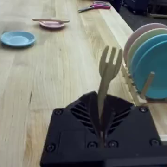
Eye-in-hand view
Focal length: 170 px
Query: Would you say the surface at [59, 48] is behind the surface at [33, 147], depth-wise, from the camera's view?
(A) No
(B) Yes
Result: (B) Yes
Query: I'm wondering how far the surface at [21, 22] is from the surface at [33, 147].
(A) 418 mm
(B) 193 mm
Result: (A) 418 mm
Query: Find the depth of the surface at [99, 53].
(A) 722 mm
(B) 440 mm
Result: (B) 440 mm
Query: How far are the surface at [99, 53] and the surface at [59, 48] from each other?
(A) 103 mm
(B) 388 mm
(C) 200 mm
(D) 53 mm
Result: (A) 103 mm
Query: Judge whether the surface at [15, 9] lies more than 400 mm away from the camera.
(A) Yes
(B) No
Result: (A) Yes
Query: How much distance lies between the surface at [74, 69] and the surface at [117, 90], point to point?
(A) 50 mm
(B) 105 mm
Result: (B) 105 mm
